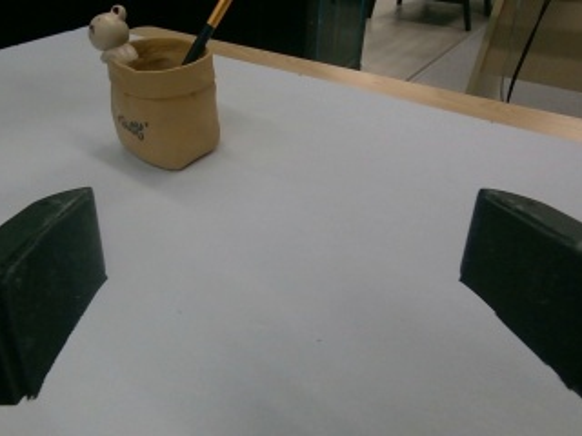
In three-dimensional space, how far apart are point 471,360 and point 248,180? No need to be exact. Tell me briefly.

7 inches

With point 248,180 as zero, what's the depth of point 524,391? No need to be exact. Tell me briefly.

Approximately -5 inches.

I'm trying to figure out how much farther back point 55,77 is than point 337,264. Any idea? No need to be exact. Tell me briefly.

Around 8 inches, I think.

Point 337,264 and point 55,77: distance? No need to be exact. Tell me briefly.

Roughly 16 inches in a straight line.

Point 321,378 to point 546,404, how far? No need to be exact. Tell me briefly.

It comes to 4 inches.

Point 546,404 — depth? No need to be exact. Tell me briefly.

Approximately 7 inches.

